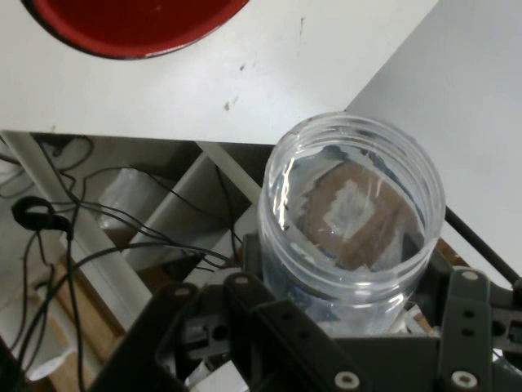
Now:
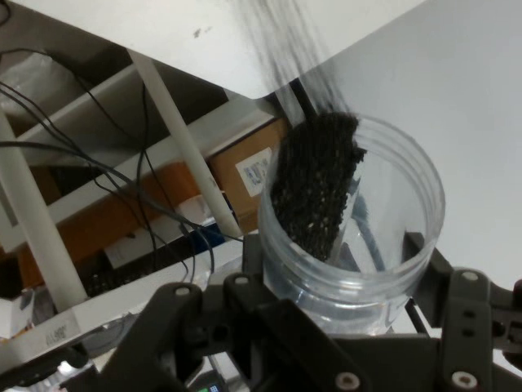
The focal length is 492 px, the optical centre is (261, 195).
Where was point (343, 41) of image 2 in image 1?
[373, 68]
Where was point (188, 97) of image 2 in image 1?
[259, 167]
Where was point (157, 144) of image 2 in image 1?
[241, 218]
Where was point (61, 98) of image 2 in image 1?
[153, 202]
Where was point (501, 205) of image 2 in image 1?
out of view
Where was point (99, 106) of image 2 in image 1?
[184, 200]
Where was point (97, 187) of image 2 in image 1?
[200, 272]
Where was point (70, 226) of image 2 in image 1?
hidden
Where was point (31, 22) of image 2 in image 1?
[111, 145]
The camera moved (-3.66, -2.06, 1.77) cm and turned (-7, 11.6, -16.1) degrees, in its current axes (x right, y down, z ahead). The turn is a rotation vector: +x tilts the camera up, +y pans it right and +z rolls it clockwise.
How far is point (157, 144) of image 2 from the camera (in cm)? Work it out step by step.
Match in image 1: (241, 218)
Lens distortion: small
With the camera's turn undone = (241, 218) rotated by (7, -11.6, 16.1) degrees = (143, 137)
Parallax in x = 143 - 157 = -14 px
Pixels from centre = 143 - 261 = -118 px
Depth = (focal length · move right - pixels from centre · move ahead) / parallax = (492 · (-3.66) - (-118) · 1.77) / (-14) = (-1800.72 - (-208.86)) / (-14) = -1591.86 / (-14) = 113.7 cm
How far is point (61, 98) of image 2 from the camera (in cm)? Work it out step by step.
Match in image 1: (153, 202)
Lens distortion: small
With the camera's turn undone = (153, 202) rotated by (7, -11.6, 16.1) degrees = (53, 93)
Parallax in x = 53 - 61 = -8 px, too small to triangulate
Depth by eye ≈ 140.6 cm
